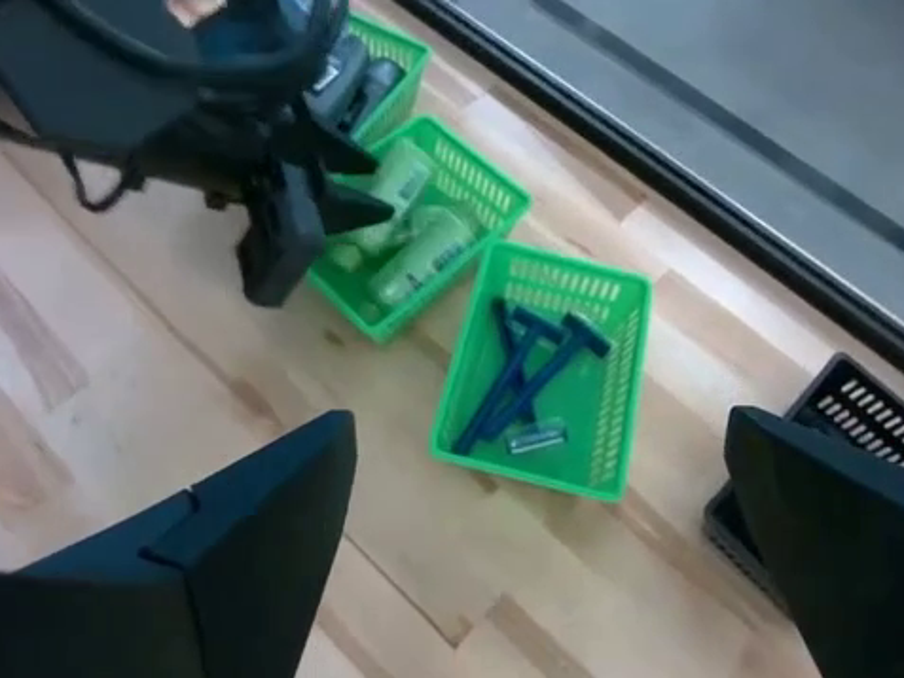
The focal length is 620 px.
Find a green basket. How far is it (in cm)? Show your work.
Location: (552, 283)
Edge pixels: (523, 479), (578, 260)
Size in the image = sqrt((578 - 523)^2 + (479 - 260)^2) = 226 px
Real size ≈ 14.6 cm
Distance from the camera = focal length * real size / size in the image = 620 * 14.6 / 226 = 40.1 cm
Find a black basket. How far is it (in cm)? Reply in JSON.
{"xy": [848, 406], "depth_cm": 39.9}
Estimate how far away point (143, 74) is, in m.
0.215
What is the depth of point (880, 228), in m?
1.626
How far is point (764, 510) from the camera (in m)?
0.095
